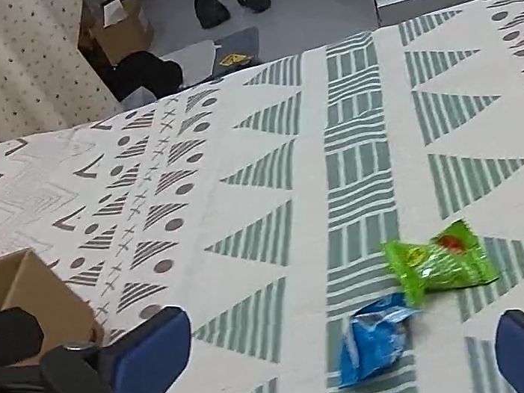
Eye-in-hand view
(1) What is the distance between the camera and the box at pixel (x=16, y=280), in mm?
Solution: 319
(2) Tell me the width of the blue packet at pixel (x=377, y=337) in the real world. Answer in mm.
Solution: 32
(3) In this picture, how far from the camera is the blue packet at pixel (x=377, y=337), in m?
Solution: 0.297
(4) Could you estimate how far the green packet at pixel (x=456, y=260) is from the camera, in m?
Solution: 0.327
